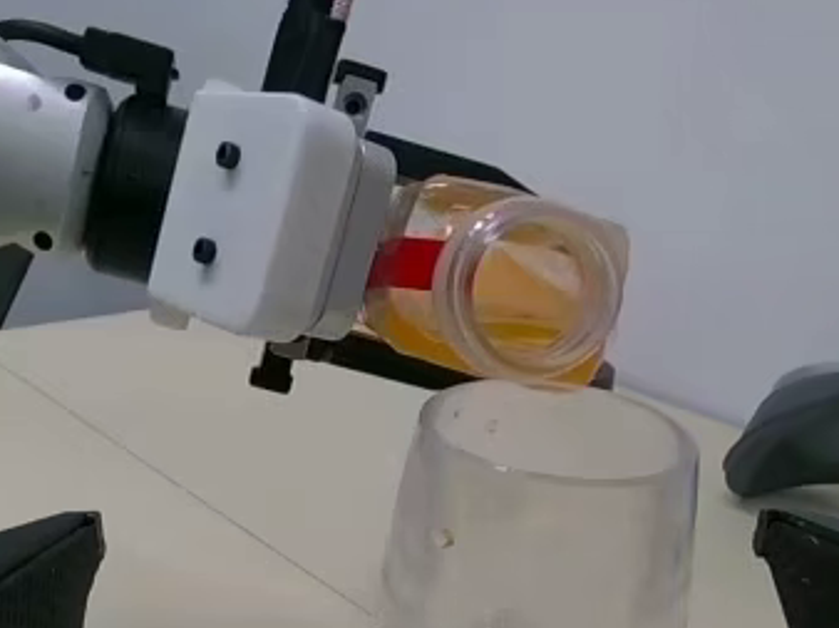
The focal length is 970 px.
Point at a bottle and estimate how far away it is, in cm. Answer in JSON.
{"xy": [505, 294], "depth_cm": 20.6}
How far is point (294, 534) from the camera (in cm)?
50.7
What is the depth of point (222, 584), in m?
0.459
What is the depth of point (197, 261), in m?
0.196
